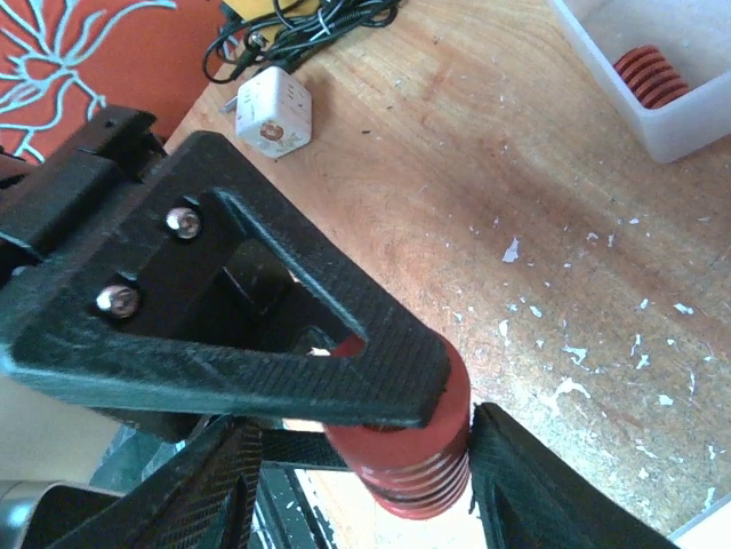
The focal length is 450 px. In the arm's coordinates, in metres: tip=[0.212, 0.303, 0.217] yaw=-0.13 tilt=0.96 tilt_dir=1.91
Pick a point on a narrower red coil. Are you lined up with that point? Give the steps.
Narrower red coil: pixel (415, 469)
Going straight down, the gripper lands at: (365, 425)
Error right in the image ~ 0.014 m
Error up in the image ~ -0.008 m
Image right, in the arm's axes = (cos(yaw), sin(yaw)) = (cos(-0.13), sin(-0.13)) = (0.992, -0.130)
Image up, in the arm's axes = (-sin(yaw), cos(yaw)) = (0.130, 0.992)
Move = error right * image right + error up * image up = 0.014 * (0.992, -0.130) + (-0.008) * (0.130, 0.992) = (0.013, -0.010) m
Goal = tip + move = (0.212, 0.303) + (0.013, -0.010) = (0.225, 0.293) m
Length of the move = sqrt(0.013**2 + (-0.010)**2) = 0.016 m
Lined up (within 0.02 m)? 0.016 < 0.02, so yes
